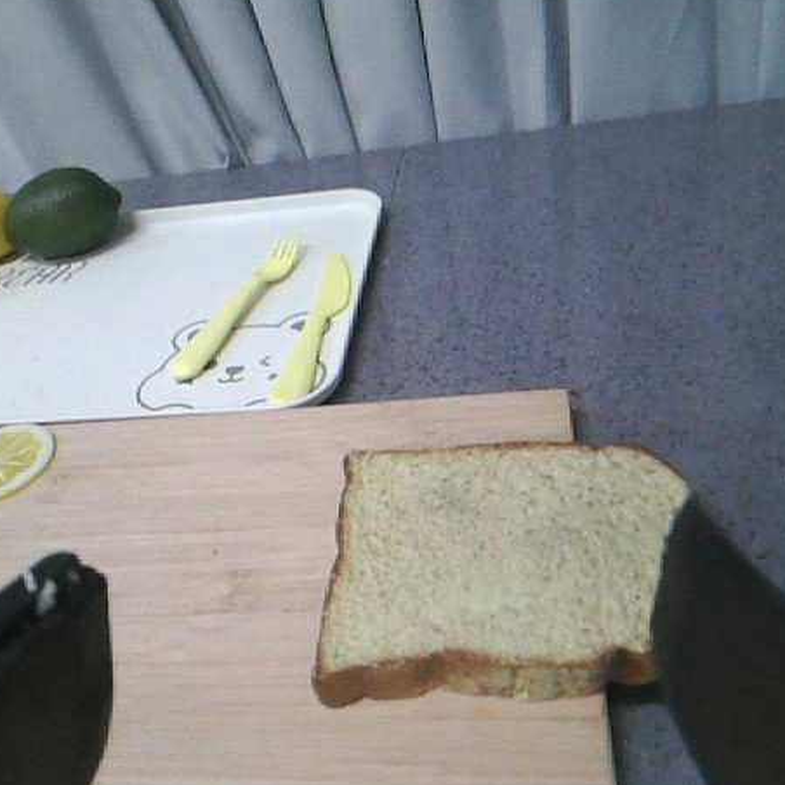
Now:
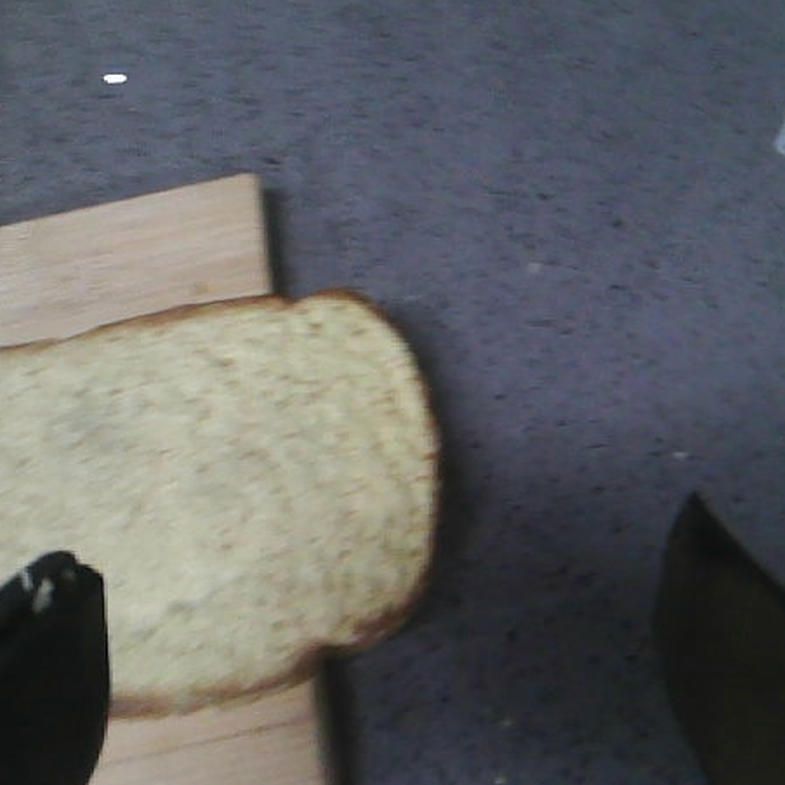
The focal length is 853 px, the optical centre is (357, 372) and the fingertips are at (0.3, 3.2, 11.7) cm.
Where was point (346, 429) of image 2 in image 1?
[639, 524]
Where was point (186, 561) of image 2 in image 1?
[515, 582]
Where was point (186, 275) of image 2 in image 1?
[515, 436]
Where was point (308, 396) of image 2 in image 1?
[610, 502]
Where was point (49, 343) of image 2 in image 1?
[424, 451]
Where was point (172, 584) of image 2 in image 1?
[505, 594]
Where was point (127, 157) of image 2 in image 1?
[471, 382]
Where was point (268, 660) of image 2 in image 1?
[577, 650]
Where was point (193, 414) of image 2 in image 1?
[524, 501]
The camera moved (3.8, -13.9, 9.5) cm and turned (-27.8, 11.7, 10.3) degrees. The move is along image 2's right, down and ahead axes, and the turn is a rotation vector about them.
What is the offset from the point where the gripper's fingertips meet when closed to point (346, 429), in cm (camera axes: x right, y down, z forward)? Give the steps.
In image 1: (639, 524)
Lens distortion: small
With the camera's turn undone = (639, 524) rotated by (27.8, -11.7, -10.3) degrees = (446, 65)
Parallax in y = 65 - 429 = -364 px
Pixels from centre = 65 - 372 = -307 px
Depth = (focal length * move down - pixels from centre * move ahead) / parallax = (853 * (-13.9) - (-307) * 9.5) / (-364) = (-11856.7 - (-2916.5)) / (-364) = -8940.2 / (-364) = 24.6 cm
Right of the camera = (x - centre x) * depth / focal length = (346 - 357) * 24.6 / 853 = -0.3 cm
Down from the camera = (y - centre y) * depth / focal length = (429 - 372) * 24.6 / 853 = 1.6 cm
From the fingertips = (right, down, depth) - fingertips = (-0.3, 1.6, 24.6) - (0.3, 3.2, 11.7) = (-0.6, -1.6, 12.9) cm
Between the fingers? no
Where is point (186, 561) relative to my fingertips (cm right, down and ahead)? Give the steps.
In image 1: (515, 582)
Lens distortion: small
With the camera's turn undone = (515, 582) rotated by (27.8, -11.7, -10.3) degrees = (334, 145)
Parallax in y = 145 - 561 = -416 px
Pixels from centre = 145 - 372 = -227 px
Depth = (focal length * move down - pixels from centre * move ahead) / parallax = (853 * (-13.9) - (-227) * 9.5) / (-416) = (-11856.7 - (-2156.5)) / (-416) = -9700.2 / (-416) = 23.3 cm
Right of the camera = (x - centre x) * depth / focal length = (186 - 357) * 23.3 / 853 = -4.7 cm
Down from the camera = (y - centre y) * depth / focal length = (561 - 372) * 23.3 / 853 = 5.2 cm
From the fingertips = (right, down, depth) - fingertips = (-4.7, 5.2, 23.3) - (0.3, 3.2, 11.7) = (-5.0, 2.0, 11.6) cm
Between the fingers? no
